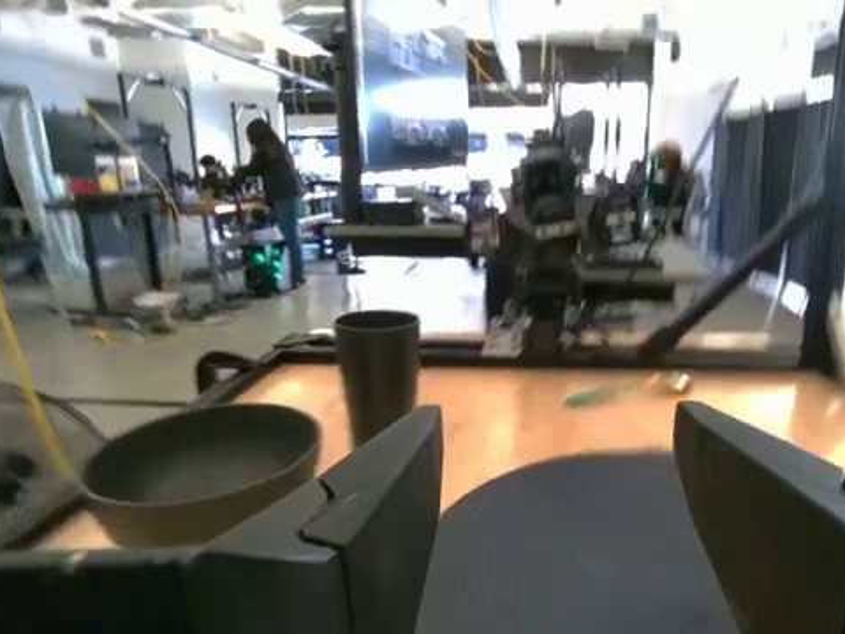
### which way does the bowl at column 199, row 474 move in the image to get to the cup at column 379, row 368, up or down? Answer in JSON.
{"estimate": "up"}

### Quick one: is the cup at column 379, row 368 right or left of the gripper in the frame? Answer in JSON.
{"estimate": "left"}

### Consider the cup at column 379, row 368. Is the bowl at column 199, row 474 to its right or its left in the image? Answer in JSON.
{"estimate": "left"}

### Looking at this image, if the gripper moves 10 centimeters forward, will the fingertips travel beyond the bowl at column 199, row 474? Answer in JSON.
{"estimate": false}

